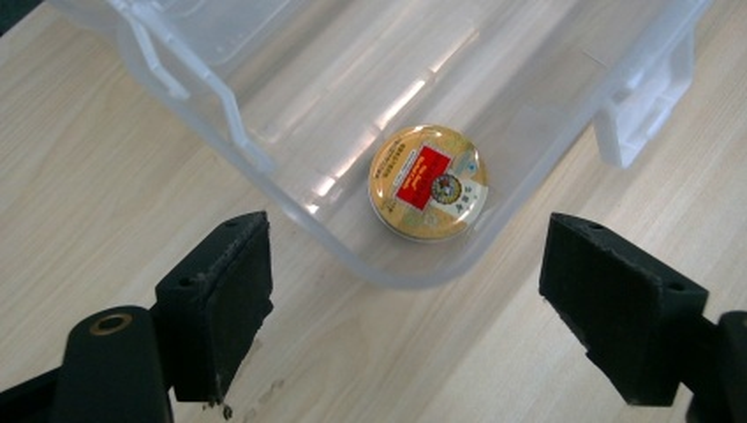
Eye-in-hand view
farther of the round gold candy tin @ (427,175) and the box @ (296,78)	box
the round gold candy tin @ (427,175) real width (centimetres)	6.8
